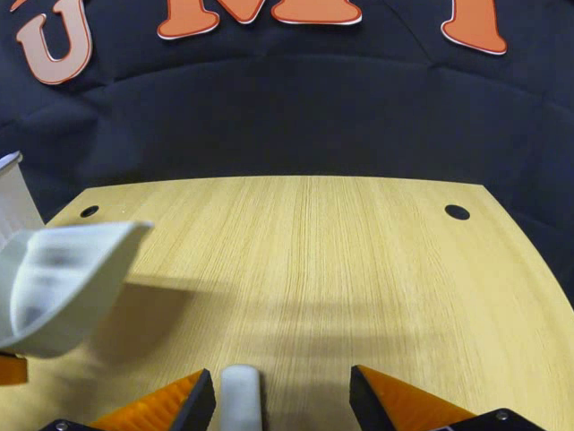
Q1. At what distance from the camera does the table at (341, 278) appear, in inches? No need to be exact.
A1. 14 inches

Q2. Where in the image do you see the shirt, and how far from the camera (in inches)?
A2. I can't see the shirt here.

